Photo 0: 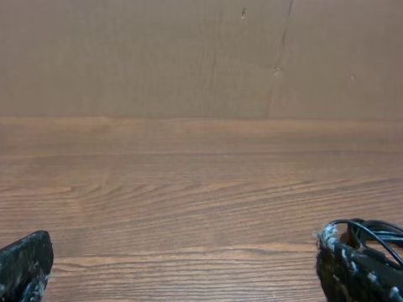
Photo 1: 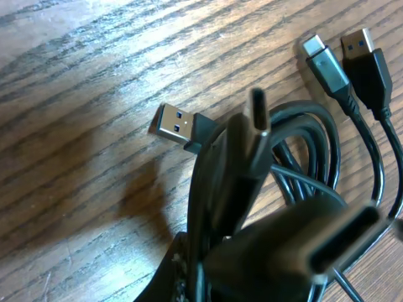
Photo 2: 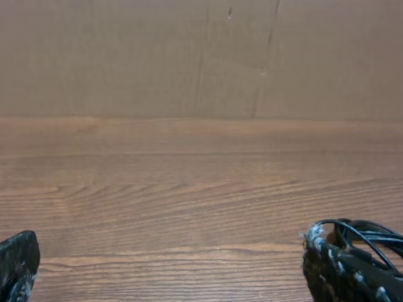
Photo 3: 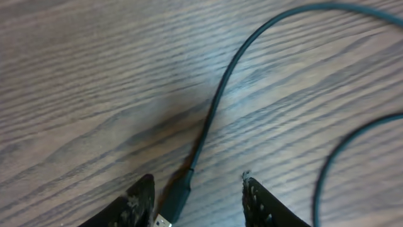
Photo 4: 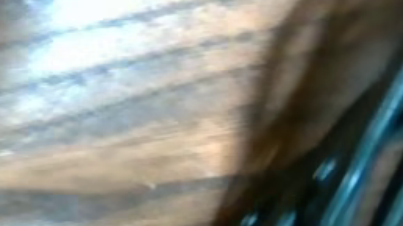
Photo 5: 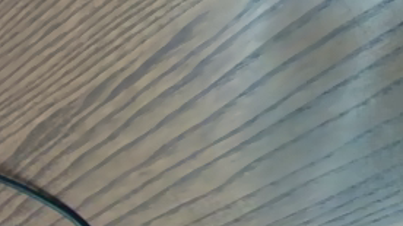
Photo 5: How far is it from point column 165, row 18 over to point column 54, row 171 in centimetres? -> 11.6 cm.
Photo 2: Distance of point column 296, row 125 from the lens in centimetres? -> 66.5 cm.
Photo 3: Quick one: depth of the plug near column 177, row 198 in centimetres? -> 13.7 cm.
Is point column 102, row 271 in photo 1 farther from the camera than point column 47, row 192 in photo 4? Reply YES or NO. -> YES.
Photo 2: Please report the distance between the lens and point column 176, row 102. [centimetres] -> 61.3 cm.
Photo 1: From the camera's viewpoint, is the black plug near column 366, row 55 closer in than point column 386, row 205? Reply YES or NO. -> YES.
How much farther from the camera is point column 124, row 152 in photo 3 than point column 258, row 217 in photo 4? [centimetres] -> 3.8 cm.
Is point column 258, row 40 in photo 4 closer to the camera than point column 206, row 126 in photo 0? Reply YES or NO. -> YES.
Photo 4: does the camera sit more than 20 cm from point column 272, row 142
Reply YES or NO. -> NO.
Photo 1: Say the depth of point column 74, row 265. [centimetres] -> 10.1 cm.
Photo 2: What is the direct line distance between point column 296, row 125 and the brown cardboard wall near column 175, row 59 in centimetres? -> 32.3 cm.
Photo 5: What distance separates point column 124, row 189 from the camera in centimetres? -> 25.7 cm.
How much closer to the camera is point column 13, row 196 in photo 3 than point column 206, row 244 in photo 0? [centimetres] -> 16.7 cm.
